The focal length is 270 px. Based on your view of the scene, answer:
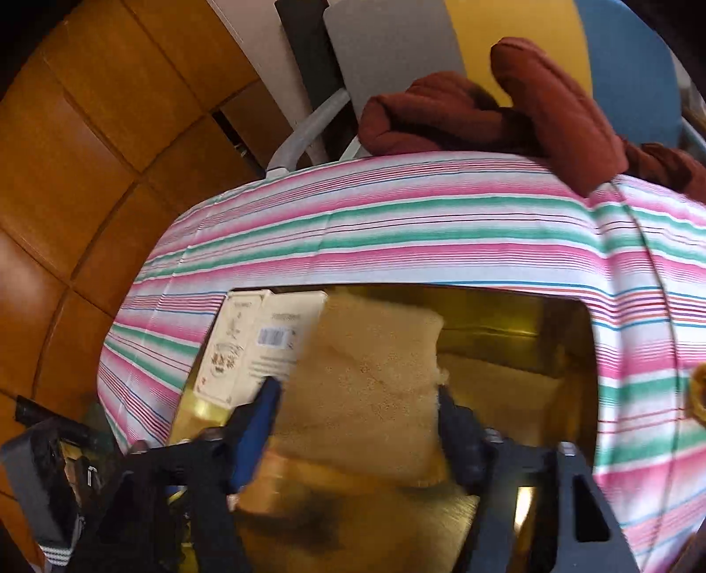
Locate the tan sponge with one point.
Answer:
(366,375)

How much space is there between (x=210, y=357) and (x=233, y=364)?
0.029 metres

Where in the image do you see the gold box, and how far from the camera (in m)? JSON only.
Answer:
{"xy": [507, 326], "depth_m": 0.156}

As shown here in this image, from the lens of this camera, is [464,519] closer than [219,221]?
Yes

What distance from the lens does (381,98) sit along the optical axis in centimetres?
26.1

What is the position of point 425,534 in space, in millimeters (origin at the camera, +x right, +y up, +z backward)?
(46, -141, -122)

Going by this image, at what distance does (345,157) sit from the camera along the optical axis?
799 millimetres

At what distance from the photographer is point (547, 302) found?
11.9 cm

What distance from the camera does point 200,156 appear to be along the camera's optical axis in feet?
2.408

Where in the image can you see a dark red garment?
(485,105)

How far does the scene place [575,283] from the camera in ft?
0.516

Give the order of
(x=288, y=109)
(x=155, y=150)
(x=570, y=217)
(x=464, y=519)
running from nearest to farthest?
1. (x=464, y=519)
2. (x=570, y=217)
3. (x=155, y=150)
4. (x=288, y=109)

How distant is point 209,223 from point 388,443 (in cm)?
50.2

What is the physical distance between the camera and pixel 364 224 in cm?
27.4

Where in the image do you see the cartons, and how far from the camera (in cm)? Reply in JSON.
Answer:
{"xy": [260, 339], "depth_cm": 17.9}

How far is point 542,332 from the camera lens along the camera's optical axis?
5.64 inches

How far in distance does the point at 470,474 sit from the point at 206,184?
40.51 inches

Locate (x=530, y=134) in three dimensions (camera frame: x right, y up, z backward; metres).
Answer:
(0.213, 0.209, -0.222)

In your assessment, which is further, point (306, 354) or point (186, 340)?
point (186, 340)

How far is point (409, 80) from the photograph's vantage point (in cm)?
55.7

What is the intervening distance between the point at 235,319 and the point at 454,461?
18.2 centimetres
